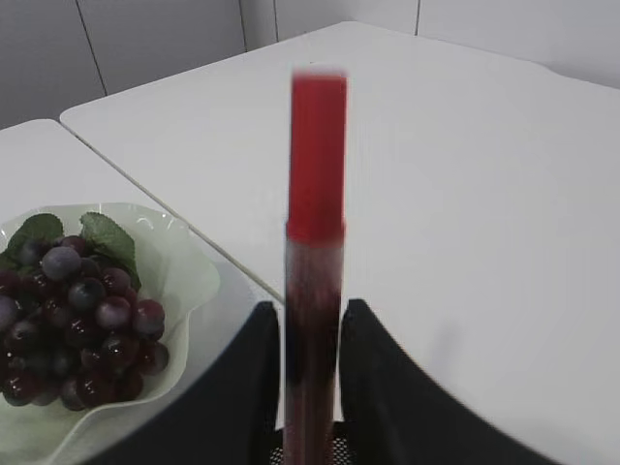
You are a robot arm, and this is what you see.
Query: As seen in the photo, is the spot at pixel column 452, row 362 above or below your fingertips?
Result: Below.
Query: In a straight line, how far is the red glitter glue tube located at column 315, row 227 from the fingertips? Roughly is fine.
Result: 3 centimetres.
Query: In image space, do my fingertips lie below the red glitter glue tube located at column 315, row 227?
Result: Yes.
